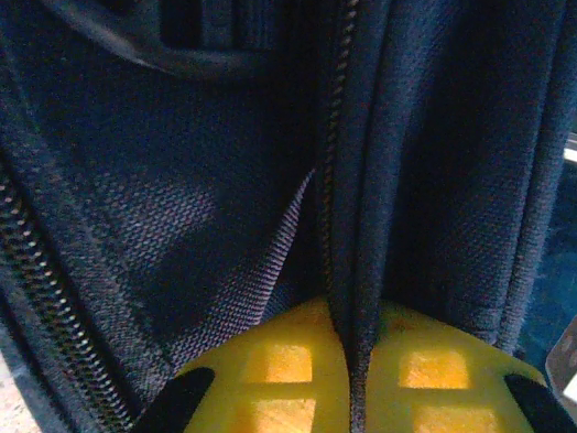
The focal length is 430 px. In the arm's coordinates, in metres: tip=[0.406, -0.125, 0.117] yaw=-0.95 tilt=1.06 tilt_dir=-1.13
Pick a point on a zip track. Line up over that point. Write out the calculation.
Zip track: at (337, 103)
Where the gripper would land: (289, 290)
Error right in the image ≈ 0.002 m
Error up in the image ≈ 0.051 m
Image right, in the arm's axes = (cos(yaw), sin(yaw)) = (cos(-0.95), sin(-0.95)) = (0.582, -0.813)
Image up, in the arm's axes = (-sin(yaw), cos(yaw)) = (0.813, 0.582)
Move = error right * image right + error up * image up = 0.002 * (0.582, -0.813) + 0.051 * (0.813, 0.582) = (0.043, 0.028) m
Goal = tip + move = (0.406, -0.125) + (0.043, 0.028) = (0.449, -0.097) m
Length of the move = sqrt(0.043^2 + 0.028^2) = 0.051 m
Lined up already (within 0.02 m)? 0.051 >= 0.02, so no
